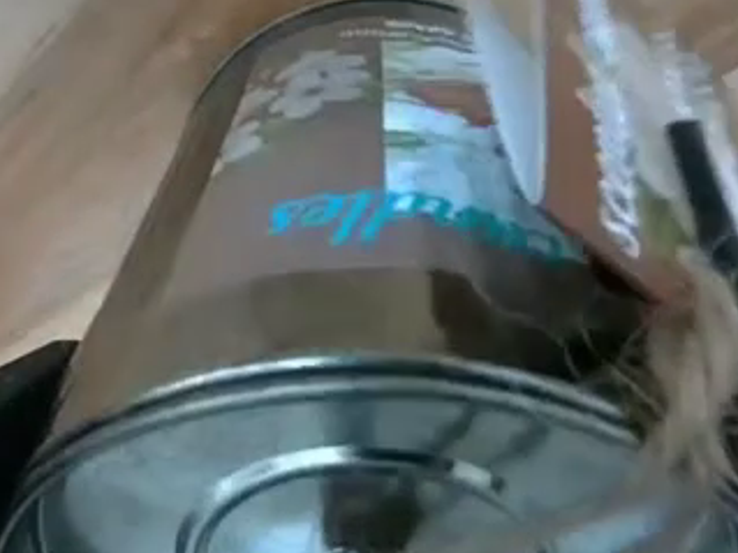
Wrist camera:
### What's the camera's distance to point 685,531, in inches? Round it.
The camera is 3 in from point 685,531.

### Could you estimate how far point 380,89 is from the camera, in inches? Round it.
The depth is 4 in.

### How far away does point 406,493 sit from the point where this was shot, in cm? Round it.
7 cm from the camera.

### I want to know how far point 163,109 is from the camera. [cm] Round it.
14 cm.

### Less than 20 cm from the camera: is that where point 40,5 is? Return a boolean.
True

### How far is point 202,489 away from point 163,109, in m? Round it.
Best guess: 0.09 m.

